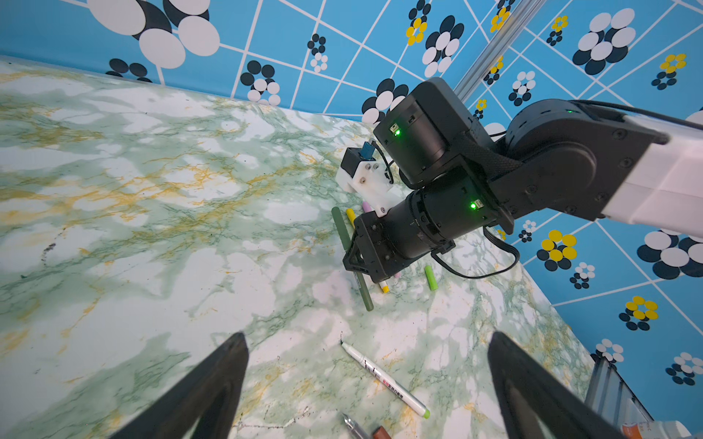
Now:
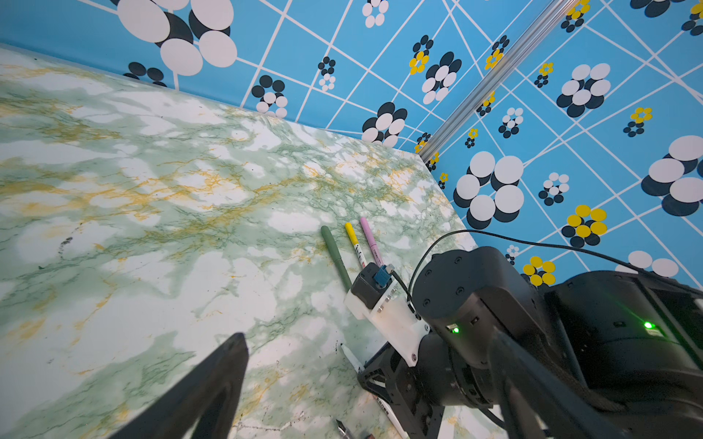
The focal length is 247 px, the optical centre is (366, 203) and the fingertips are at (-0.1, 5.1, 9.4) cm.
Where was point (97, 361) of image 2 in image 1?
[87, 369]
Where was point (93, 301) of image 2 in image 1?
[79, 307]
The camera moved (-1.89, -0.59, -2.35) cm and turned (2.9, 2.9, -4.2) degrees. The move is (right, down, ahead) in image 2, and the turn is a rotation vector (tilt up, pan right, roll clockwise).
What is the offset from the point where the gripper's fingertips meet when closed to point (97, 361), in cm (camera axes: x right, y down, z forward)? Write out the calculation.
In image 1: (87, 369)
Lens distortion: small
With the camera's turn undone = (87, 369) rotated by (-2.9, -2.9, 4.2) degrees = (32, 376)
Parallax in x = 32 − 97 = -65 px
Pixels from centre = 32 − 366 = -334 px
Depth = (focal length × move right − pixels from centre × move ahead) / parallax = (247 × (-1.89) − (-334) × (-2.35)) / (-65) = (-466.83 − 784.9) / (-65) = -1251.73 / (-65) = 19.3 cm
Right of the camera ≈ -21.1 cm
Down from the camera ≈ 11.7 cm
Offset = (right, down, depth) − fingertips = (-21.1, 11.7, 19.3) − (-0.1, 5.1, 9.4) = (-21.0, 6.6, 9.9) cm
If I closed now, would that point be between the fingertips? no
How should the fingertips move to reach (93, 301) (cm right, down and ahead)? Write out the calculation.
In image 1: (79, 307)
Lens distortion: small
With the camera's turn undone = (79, 307) rotated by (-2.9, -2.9, 4.2) degrees = (33, 306)
Parallax in x = 33 − 93 = -60 px
Pixels from centre = 33 − 366 = -333 px
Depth = (focal length × move right − pixels from centre × move ahead) / parallax = (247 × (-1.89) − (-333) × (-2.35)) / (-60) = (-466.83 − 782.55) / (-60) = -1249.38 / (-60) = 20.8 cm
Right of the camera ≈ -23.2 cm
Down from the camera ≈ 7.8 cm
Offset = (right, down, depth) − fingertips = (-23.2, 7.8, 20.8) − (-0.1, 5.1, 9.4) = (-23.1, 2.7, 11.4) cm
If I closed now, would that point be between the fingertips? no
